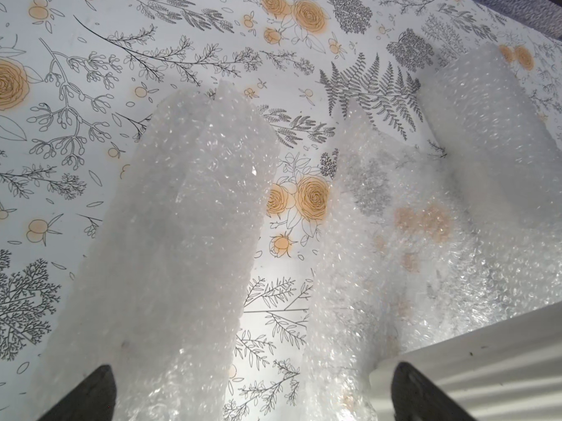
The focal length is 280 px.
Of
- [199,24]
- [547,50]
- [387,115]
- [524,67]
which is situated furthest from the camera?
[547,50]

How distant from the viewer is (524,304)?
1.002ft

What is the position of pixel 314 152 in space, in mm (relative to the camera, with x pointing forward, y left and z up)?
(281, -30, 52)

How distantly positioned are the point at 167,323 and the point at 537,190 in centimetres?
33.3

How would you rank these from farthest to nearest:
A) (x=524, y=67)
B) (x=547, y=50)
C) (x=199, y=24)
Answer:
(x=547, y=50)
(x=524, y=67)
(x=199, y=24)

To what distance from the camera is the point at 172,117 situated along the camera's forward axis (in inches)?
6.42

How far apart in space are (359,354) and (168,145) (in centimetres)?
22.3

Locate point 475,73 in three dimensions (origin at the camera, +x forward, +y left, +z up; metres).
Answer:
(0.308, -0.191, 0.128)

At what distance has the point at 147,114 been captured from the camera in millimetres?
223

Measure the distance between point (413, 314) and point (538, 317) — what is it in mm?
117

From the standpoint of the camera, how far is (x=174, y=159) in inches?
5.91

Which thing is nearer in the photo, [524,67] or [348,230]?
[348,230]

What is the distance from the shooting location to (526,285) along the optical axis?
0.980 feet

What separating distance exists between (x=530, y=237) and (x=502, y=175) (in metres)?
0.06

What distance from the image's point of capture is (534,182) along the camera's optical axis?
28.7cm

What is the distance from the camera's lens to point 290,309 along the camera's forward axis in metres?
0.24

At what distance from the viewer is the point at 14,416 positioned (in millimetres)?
150

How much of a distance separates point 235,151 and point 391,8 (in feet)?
1.10

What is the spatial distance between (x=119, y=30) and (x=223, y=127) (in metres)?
0.16

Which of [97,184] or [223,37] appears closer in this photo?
[97,184]

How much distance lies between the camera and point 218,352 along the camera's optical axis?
0.14 m

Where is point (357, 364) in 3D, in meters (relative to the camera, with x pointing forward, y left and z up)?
(0.250, -0.064, -0.124)

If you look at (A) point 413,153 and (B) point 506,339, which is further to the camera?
(A) point 413,153
